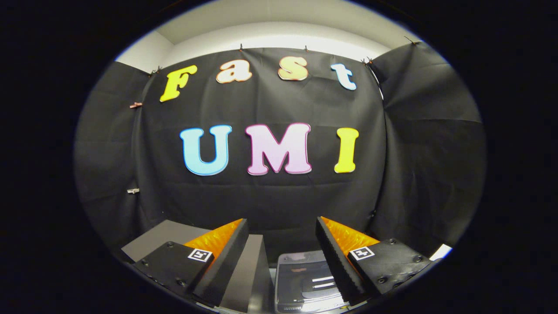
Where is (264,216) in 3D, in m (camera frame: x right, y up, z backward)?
(-0.116, -0.411, -0.805)

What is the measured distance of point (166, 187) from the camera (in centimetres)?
73.3

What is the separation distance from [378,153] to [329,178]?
1.375 feet

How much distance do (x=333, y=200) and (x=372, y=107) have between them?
2.611 ft

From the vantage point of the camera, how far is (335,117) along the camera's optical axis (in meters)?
0.80

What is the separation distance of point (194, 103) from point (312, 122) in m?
0.79

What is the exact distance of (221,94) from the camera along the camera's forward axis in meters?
0.74

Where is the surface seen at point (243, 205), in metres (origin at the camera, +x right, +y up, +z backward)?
(-0.238, -0.318, -0.791)

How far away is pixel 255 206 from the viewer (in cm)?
79.7

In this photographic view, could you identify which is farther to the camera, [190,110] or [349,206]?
[349,206]

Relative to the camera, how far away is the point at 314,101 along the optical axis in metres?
0.79

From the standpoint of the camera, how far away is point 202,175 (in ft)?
2.48

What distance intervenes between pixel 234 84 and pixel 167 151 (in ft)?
2.28

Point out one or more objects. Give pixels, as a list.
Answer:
- small grey washing machine (301, 272)
- dark grey box-like block (251, 265)

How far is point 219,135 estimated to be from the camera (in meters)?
0.75

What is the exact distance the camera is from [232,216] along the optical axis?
2.591 ft
